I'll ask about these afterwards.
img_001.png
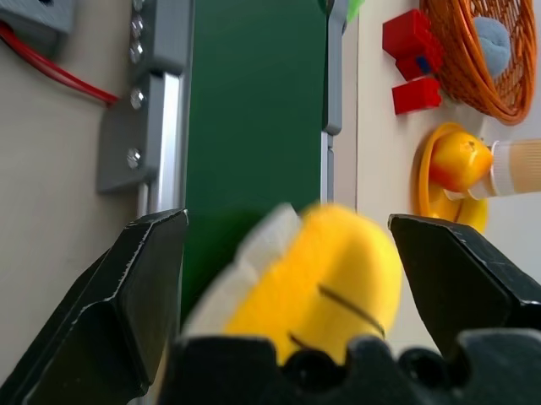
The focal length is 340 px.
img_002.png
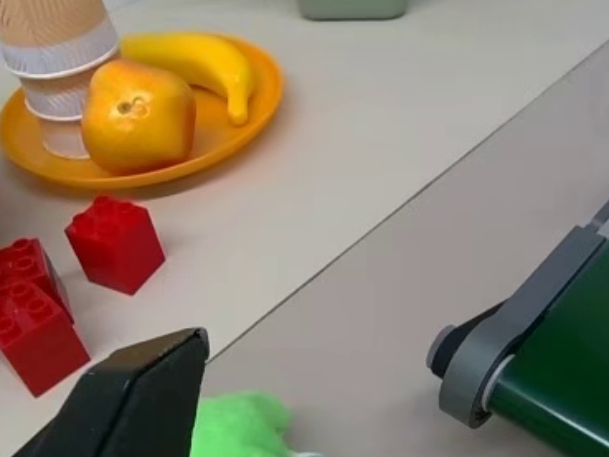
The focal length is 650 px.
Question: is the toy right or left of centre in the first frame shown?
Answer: Right.

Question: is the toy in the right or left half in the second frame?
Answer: Left.

